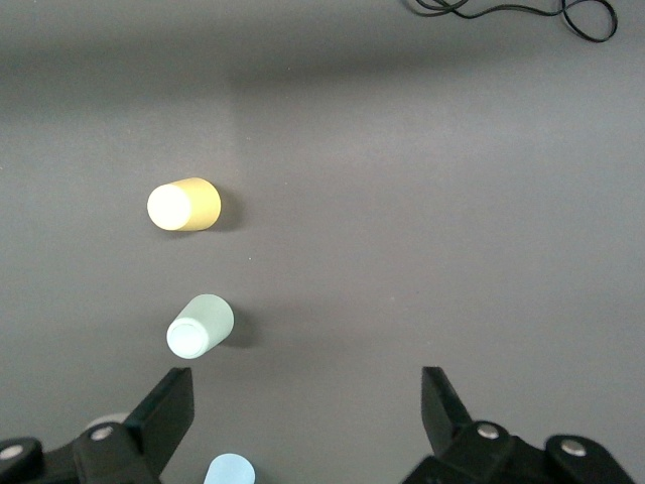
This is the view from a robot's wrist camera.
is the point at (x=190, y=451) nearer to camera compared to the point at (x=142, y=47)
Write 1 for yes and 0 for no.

0

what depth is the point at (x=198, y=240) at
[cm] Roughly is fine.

Approx. 57 cm.

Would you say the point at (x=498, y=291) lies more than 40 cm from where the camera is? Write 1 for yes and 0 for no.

1

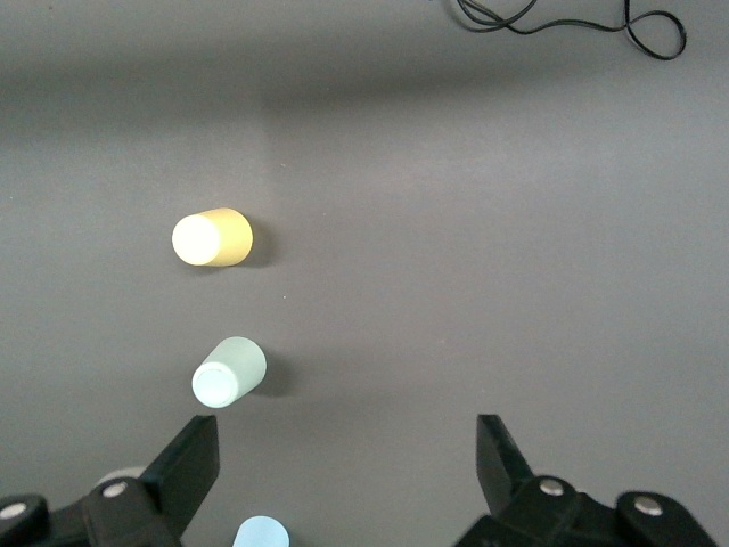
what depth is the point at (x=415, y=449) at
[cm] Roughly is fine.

Approx. 61 cm.

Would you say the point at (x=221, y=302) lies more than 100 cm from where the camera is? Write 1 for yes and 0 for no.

0

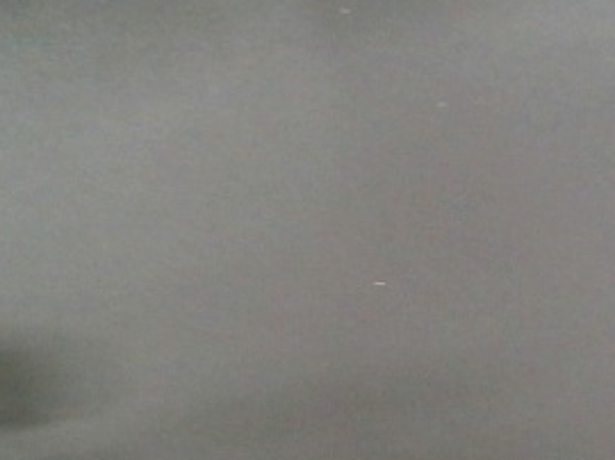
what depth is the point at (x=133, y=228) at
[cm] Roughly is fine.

Approx. 61 cm.

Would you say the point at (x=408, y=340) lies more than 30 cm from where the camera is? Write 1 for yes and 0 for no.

1

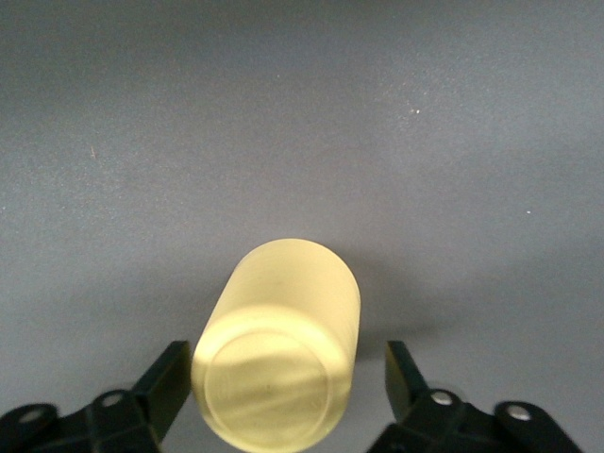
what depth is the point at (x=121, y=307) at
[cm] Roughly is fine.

Approx. 21 cm.

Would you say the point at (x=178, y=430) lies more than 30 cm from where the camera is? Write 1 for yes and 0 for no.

0

